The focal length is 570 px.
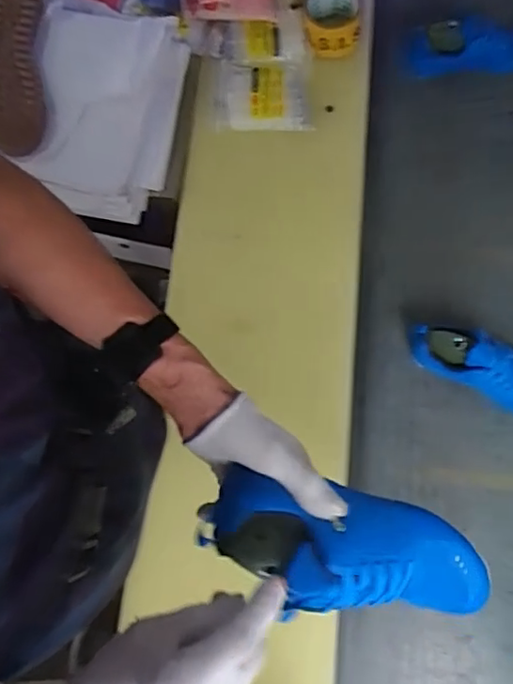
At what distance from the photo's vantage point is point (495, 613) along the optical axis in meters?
0.732

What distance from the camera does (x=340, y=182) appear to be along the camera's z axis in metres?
0.896

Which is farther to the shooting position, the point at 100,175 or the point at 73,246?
the point at 100,175

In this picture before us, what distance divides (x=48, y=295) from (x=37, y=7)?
69.4 cm

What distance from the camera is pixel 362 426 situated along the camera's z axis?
85.4 cm

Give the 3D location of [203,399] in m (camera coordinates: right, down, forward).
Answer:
(-0.041, 0.046, 0.454)

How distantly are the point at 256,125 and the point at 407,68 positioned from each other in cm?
29.3

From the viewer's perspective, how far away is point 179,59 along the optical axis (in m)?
0.876

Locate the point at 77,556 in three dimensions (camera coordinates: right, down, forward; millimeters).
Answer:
(-137, 166, 451)

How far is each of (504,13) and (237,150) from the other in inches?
24.65

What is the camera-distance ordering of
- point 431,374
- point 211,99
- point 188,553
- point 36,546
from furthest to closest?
point 211,99
point 431,374
point 188,553
point 36,546

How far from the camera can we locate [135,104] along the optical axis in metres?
0.849

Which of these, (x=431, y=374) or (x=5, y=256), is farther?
(x=431, y=374)

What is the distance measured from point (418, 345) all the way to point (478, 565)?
0.356 metres

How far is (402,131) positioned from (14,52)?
0.607m

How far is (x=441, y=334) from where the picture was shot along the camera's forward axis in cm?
75.4

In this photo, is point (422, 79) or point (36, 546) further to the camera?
point (422, 79)

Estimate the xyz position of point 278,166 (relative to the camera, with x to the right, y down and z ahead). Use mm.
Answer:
(36, -277, 901)

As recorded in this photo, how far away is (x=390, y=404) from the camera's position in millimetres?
844

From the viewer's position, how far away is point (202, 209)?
36.28 inches

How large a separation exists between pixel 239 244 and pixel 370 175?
0.240 meters

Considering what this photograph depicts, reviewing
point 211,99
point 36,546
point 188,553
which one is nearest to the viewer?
point 36,546

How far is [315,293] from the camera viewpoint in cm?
93.3
